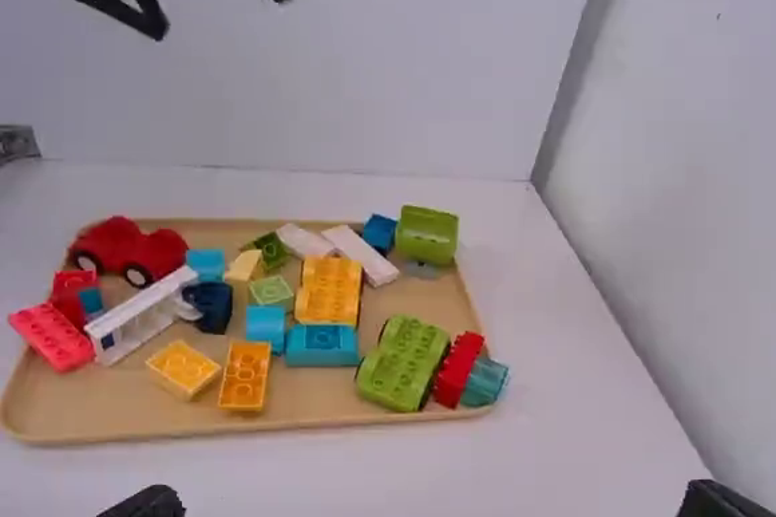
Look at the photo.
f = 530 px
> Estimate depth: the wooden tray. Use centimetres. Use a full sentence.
The estimated depth of the wooden tray from the camera is 39.2 centimetres.
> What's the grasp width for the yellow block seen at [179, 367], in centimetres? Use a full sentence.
The true width of the yellow block seen at [179, 367] is 3.5 centimetres.
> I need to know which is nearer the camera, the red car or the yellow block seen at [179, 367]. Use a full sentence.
Measured from the camera, the closer of the red car and the yellow block seen at [179, 367] is the yellow block.
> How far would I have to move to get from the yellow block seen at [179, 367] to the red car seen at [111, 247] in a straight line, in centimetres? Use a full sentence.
The yellow block seen at [179, 367] and the red car seen at [111, 247] are 16.1 centimetres apart.
